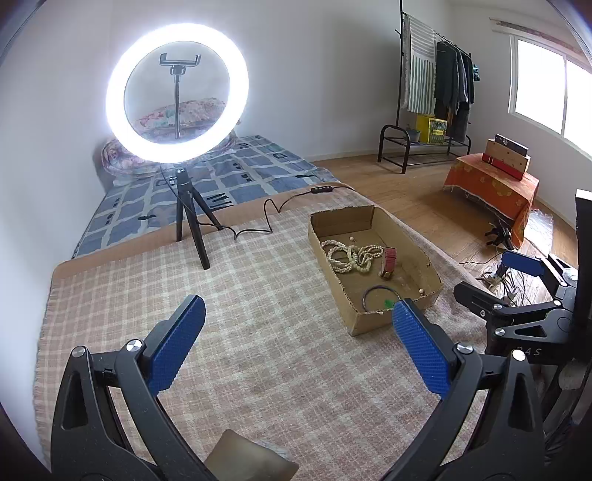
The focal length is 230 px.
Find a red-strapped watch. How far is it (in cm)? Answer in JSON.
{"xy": [389, 261], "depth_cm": 36.9}
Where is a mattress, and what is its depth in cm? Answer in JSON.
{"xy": [207, 178], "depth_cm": 88.5}
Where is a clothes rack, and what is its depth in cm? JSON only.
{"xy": [437, 85], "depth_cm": 154.9}
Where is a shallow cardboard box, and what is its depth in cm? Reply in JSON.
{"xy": [395, 229], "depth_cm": 44.3}
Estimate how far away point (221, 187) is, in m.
0.803
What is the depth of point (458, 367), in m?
0.052
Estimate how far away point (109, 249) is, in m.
0.465
